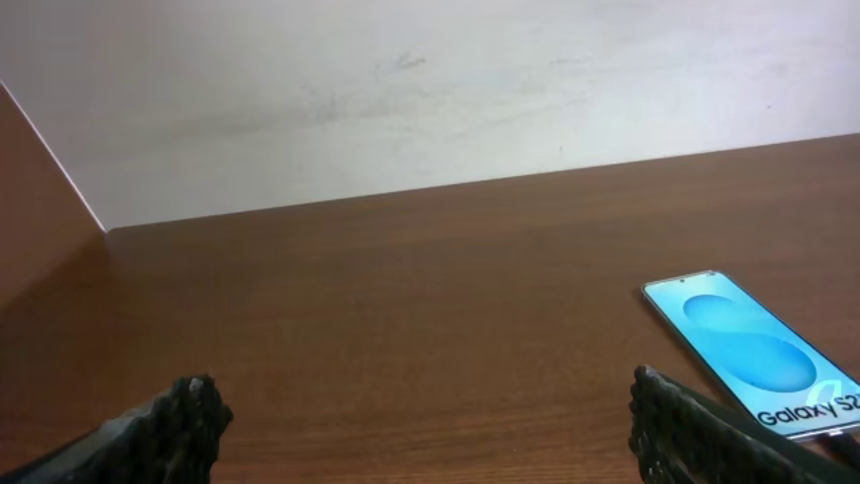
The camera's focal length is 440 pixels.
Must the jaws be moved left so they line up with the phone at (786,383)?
no
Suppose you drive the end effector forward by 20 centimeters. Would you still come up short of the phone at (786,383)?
no
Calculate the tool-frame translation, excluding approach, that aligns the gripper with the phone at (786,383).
right by 21.8 centimeters, then down by 12.1 centimeters
